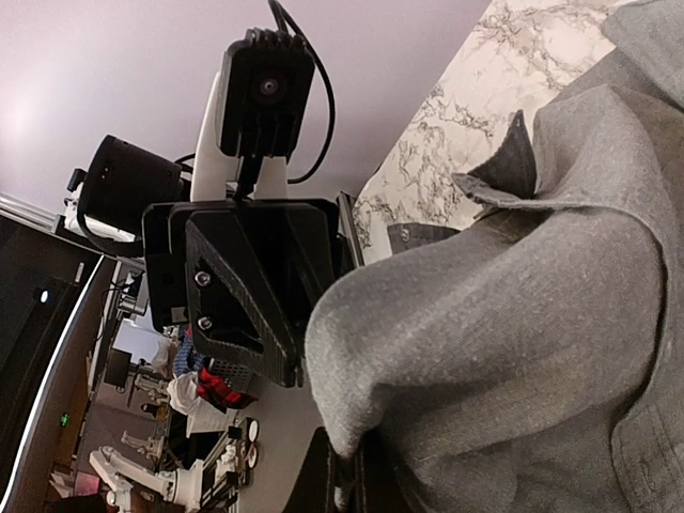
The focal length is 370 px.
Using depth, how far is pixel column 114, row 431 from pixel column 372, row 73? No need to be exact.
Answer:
3.57 meters
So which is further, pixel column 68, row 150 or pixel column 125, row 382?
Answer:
Pixel column 125, row 382
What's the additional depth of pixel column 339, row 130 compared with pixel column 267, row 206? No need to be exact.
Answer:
0.42 meters
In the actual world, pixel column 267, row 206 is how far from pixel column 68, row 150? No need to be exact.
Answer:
0.61 meters
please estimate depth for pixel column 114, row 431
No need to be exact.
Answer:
2.72 meters
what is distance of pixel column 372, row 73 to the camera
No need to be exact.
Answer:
0.52 meters
